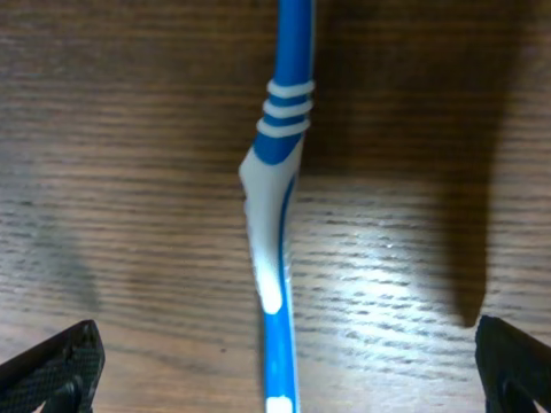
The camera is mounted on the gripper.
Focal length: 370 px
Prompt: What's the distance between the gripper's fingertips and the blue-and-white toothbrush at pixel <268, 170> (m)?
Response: 0.048 m

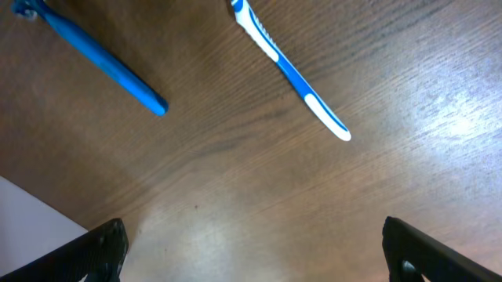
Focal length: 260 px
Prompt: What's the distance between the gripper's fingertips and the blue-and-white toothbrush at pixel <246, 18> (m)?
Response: 0.123 m

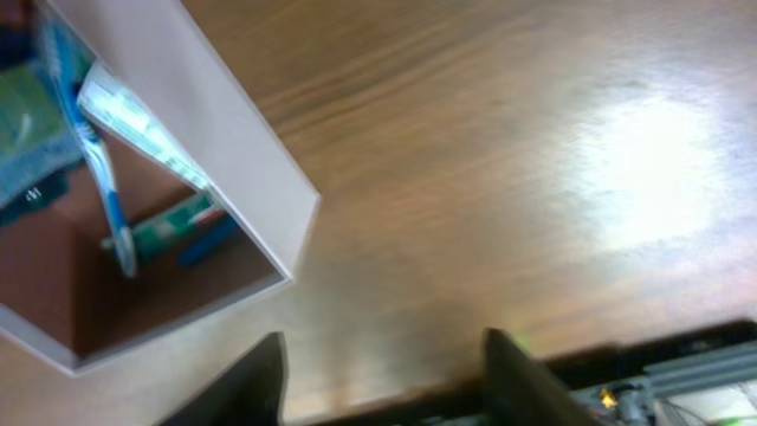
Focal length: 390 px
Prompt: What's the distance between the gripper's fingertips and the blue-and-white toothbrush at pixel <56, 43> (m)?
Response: 0.241 m

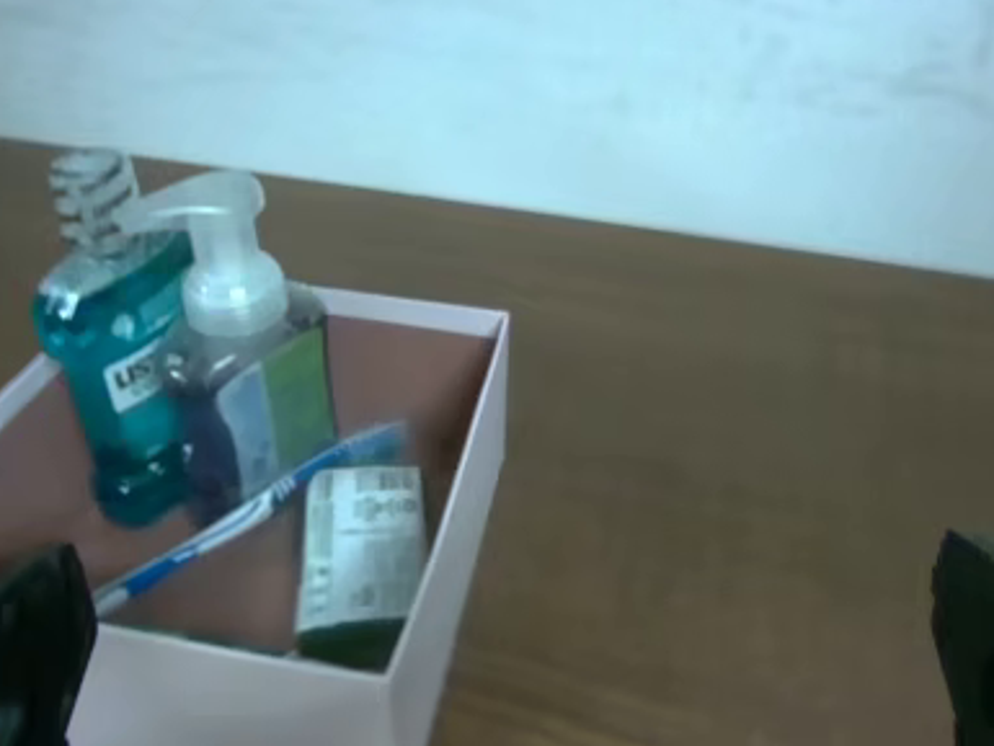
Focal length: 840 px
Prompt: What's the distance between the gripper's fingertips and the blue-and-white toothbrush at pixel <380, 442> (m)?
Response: 0.319 m

